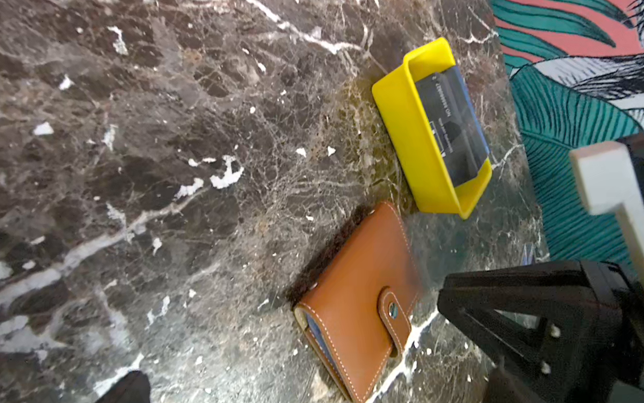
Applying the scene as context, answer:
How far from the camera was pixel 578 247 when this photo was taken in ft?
2.045

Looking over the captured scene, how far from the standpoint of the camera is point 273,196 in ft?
0.672

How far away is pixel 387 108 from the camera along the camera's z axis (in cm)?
28.5

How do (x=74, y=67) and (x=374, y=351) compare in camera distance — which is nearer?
(x=74, y=67)

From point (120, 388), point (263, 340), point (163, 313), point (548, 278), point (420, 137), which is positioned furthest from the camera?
point (420, 137)

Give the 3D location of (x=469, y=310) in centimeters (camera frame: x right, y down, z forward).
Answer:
(9.4, 6.5, 22.9)

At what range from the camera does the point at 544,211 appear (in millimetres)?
650

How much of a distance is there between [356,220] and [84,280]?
0.167 metres

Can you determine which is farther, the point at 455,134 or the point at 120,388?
the point at 455,134

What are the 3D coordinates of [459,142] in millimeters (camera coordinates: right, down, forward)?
(116, -48, 297)

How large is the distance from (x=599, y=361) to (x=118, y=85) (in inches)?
10.32

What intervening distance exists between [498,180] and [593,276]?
0.919ft

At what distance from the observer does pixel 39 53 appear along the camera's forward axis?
133 mm

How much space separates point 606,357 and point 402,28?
29.5cm

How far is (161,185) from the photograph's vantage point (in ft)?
0.526

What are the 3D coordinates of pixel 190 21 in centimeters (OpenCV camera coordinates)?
(-7.0, -9.0, 18.2)

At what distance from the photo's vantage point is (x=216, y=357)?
6.61 inches

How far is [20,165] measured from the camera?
125 mm

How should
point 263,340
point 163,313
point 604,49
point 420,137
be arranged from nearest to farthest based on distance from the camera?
point 163,313, point 263,340, point 420,137, point 604,49

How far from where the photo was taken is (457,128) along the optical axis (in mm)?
295

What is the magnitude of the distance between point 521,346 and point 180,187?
0.711 feet

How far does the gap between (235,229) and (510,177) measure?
1.472ft

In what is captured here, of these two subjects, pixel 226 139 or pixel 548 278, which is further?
pixel 548 278
